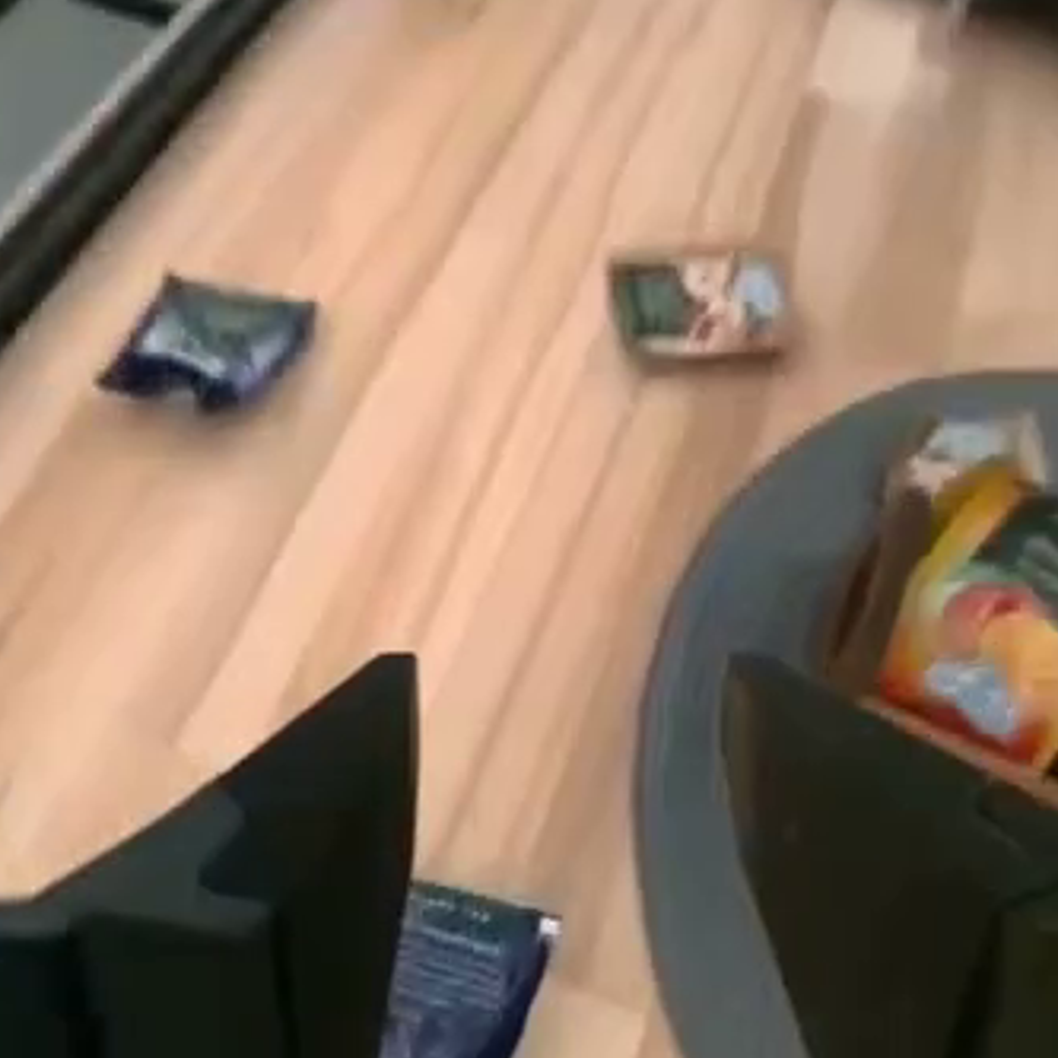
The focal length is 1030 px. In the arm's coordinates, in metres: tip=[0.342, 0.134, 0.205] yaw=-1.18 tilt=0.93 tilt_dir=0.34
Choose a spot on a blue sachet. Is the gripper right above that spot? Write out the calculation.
Blue sachet: pixel (468, 980)
Where the gripper would land: (476, 998)
Error right in the picture ≈ -0.003 m
Error up in the picture ≈ 0.004 m
Picture right, in the arm's axes = (cos(yaw), sin(yaw)) = (cos(-1.18), sin(-1.18)) = (0.381, -0.925)
Picture up, in the arm's axes = (-sin(yaw), cos(yaw)) = (0.925, 0.381)
Move = error right × picture right + error up × picture up = -0.003 × (0.381, -0.925) + 0.004 × (0.925, 0.381) = (0.003, 0.004) m
Goal = tip + move = (0.342, 0.134) + (0.003, 0.004) = (0.345, 0.138) m
Distance to move = √(0.003² + 0.004²) = 0.005 m
Lined up (within 0.02 m)? 0.005 < 0.02, so yes
